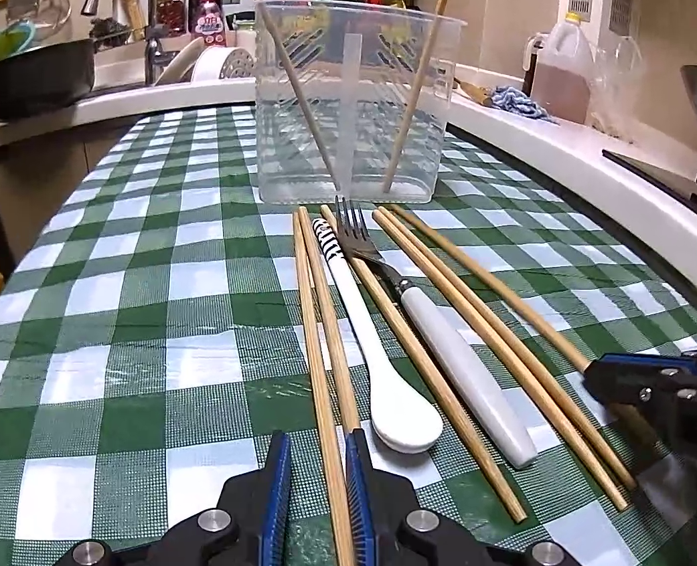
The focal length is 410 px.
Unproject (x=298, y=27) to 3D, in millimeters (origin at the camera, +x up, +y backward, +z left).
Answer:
(169, -232, 29)

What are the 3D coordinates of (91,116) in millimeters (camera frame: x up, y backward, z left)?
(301, -562, 425)

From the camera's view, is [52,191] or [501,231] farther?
[52,191]

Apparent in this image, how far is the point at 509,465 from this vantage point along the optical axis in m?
0.13

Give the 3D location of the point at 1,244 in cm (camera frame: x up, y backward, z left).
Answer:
(10.4, -59.4, 67.1)

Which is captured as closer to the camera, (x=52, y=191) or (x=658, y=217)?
(x=658, y=217)

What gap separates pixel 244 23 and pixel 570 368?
121.0 centimetres

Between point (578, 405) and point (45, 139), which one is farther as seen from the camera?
point (45, 139)

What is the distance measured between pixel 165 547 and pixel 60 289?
19.0 centimetres

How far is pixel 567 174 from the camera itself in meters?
0.37

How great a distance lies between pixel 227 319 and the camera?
181 millimetres

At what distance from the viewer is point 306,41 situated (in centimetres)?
23.9

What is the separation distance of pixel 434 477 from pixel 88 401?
0.431 ft

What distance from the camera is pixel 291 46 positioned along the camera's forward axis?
0.786 ft

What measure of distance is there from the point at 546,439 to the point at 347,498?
0.273 ft

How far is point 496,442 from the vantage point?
0.13 metres

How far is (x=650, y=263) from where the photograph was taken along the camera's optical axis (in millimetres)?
291

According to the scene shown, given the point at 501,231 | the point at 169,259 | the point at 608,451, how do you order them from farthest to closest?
the point at 501,231, the point at 169,259, the point at 608,451

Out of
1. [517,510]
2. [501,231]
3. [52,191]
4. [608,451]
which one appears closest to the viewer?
[517,510]

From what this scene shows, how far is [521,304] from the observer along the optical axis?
0.690 feet

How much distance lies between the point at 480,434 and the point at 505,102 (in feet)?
1.96

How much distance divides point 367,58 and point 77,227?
0.24 metres

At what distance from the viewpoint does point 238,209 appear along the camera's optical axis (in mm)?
284
